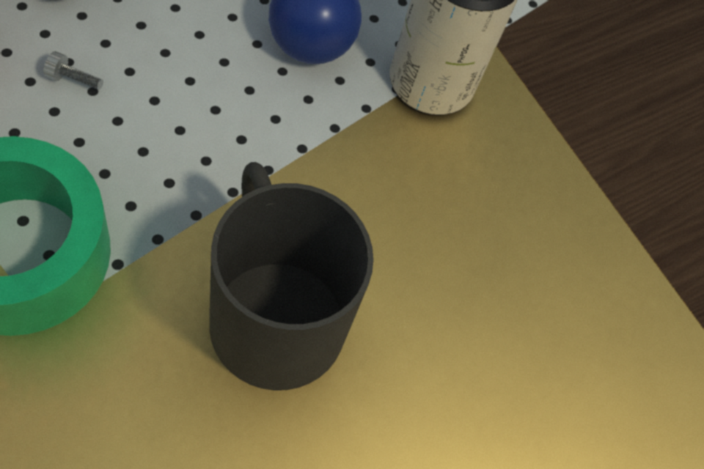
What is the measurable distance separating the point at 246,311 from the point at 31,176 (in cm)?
18.8

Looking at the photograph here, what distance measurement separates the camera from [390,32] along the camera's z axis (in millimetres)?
683

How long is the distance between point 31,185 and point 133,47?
5.52 inches

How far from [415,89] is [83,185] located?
0.241m

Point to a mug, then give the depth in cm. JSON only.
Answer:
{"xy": [286, 281], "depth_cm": 57.1}

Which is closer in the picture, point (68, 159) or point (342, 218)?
point (342, 218)

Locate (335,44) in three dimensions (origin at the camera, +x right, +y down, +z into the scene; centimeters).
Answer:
(-1.2, -13.3, 61.8)

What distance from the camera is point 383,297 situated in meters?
0.581

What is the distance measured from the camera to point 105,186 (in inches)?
23.09

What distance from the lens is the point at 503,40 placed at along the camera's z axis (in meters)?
1.737

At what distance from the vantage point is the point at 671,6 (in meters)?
1.850

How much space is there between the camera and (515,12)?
0.713 m

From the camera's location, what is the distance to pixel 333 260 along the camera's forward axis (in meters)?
0.541

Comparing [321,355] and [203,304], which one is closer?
[321,355]

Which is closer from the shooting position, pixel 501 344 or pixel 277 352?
pixel 277 352

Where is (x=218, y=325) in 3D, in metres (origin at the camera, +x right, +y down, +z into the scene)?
(-0.075, 0.051, 0.500)

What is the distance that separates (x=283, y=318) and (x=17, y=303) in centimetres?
15.8

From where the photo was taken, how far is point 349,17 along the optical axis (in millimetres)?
614
